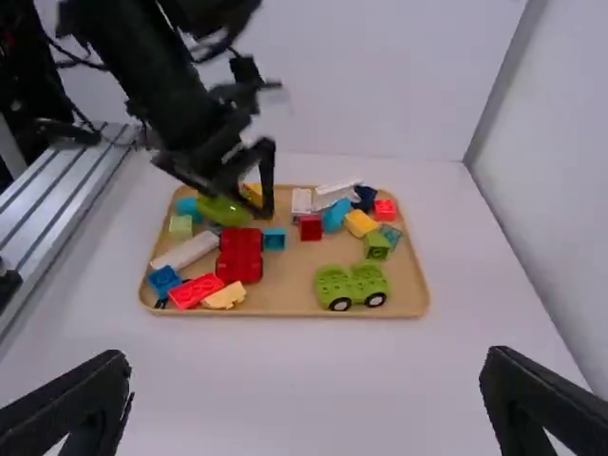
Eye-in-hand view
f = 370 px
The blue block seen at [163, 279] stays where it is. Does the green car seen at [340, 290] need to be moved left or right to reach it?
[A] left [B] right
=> A
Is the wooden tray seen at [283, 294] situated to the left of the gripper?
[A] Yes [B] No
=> A
